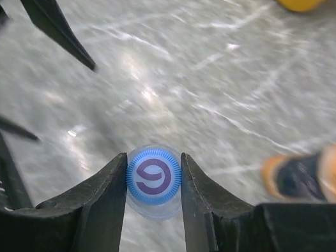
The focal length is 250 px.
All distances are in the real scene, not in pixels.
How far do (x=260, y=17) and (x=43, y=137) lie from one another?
43.6 cm

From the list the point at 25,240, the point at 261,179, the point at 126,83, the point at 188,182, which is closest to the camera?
the point at 25,240

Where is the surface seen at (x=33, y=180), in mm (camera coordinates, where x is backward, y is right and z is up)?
(-396, -218, -89)

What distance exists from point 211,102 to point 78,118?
0.737ft

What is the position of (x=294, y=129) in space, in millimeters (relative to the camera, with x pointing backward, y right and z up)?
(-418, 210, -6)

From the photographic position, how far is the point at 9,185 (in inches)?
15.74

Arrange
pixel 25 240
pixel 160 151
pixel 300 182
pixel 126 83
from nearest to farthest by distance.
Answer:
pixel 25 240 < pixel 160 151 < pixel 300 182 < pixel 126 83

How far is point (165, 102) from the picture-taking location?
425mm

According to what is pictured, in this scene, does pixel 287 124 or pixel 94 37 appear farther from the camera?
pixel 94 37

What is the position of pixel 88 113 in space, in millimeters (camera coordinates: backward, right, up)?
(-420, -133, 21)

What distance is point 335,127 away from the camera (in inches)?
16.53

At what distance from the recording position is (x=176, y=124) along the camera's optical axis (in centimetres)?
41.8

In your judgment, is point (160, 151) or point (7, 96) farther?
point (7, 96)

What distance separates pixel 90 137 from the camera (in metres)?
0.41

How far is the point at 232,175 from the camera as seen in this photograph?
0.40m

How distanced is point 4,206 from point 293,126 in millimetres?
485

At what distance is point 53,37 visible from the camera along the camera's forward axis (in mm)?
228

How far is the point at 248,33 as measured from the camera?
45.3 cm

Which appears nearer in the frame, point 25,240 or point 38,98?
point 25,240

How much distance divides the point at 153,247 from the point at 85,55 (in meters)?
0.29

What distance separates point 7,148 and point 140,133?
224mm

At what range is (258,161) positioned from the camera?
0.41 meters

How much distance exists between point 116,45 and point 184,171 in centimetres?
38.2
